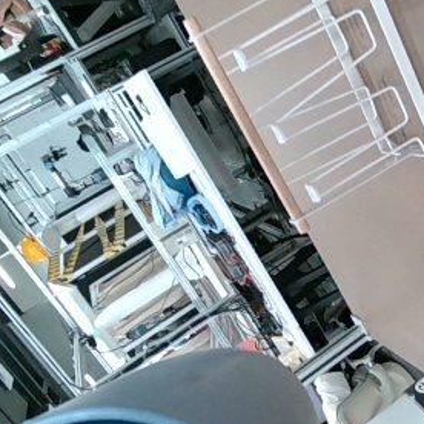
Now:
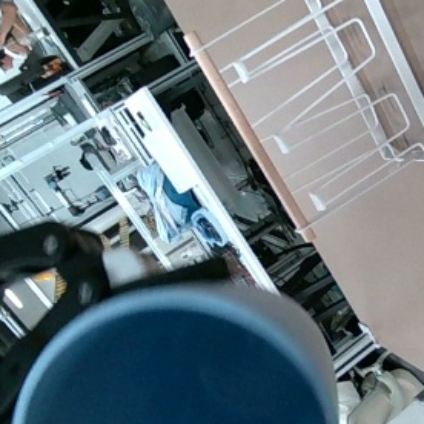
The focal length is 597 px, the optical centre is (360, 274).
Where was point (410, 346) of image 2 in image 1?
[402, 340]
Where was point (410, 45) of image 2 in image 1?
[412, 38]
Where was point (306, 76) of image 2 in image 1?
[306, 65]
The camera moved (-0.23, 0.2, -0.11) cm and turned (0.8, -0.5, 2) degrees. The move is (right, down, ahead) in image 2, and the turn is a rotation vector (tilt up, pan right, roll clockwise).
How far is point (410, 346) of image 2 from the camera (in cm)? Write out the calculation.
Same point in image 1: (402, 340)
Lens distortion: small
With the camera's turn undone = (402, 340) rotated by (-0.8, 0.5, -2) degrees = (410, 347)
Shift in y = 347 - 346 = 1 px, too small to triangulate
Depth: about 134.4 cm
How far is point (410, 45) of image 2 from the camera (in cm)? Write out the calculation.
Same point in image 1: (412, 38)
Lens distortion: small
With the camera's turn undone = (412, 38) rotated by (-0.8, 0.5, -2) degrees = (409, 46)
Shift in x = 409 - 410 = -1 px, too small to triangulate
Depth: about 62.2 cm
